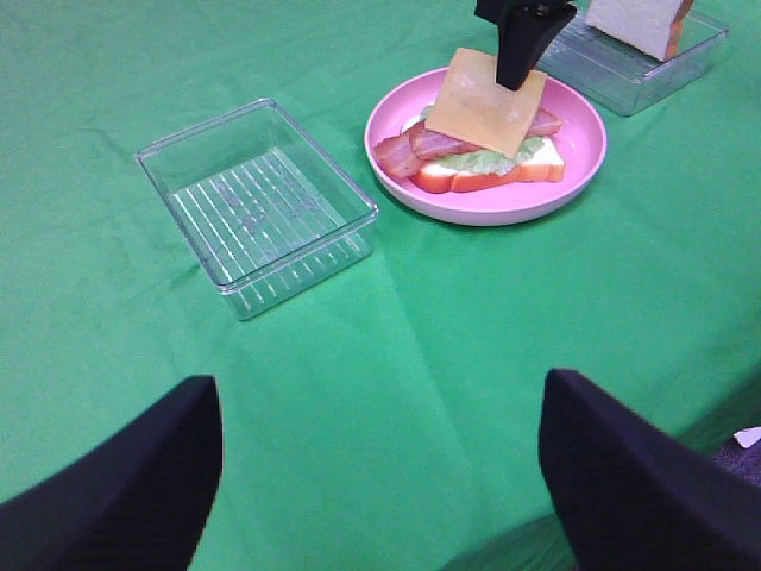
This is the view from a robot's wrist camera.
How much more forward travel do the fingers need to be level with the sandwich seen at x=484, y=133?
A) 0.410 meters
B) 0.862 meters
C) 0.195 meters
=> A
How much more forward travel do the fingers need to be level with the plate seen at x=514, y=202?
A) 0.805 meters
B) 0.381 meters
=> B
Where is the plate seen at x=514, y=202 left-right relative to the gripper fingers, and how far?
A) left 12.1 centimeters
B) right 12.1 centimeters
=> B
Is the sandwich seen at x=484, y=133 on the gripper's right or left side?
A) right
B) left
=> A
